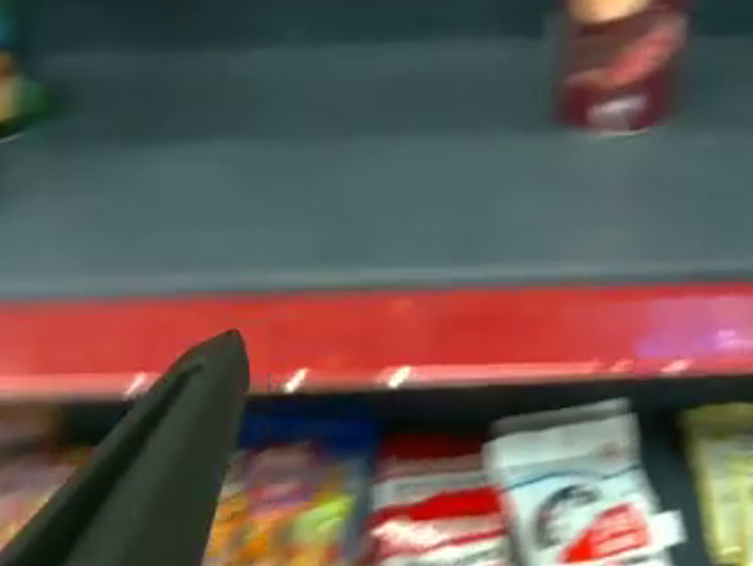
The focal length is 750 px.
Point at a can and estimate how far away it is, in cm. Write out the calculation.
Pixel: (628, 19)
Edges: (563, 46), (677, 53)
Size in pixels = √((677 - 563)² + (53 - 46)²) = 114 px
Real size ≈ 6.2 cm
Distance = focal length × real size / size in pixels = 750 × 6.2 / 114 = 40.8 cm
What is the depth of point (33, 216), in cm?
37.7
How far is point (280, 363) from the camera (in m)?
0.334
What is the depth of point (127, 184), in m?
0.402
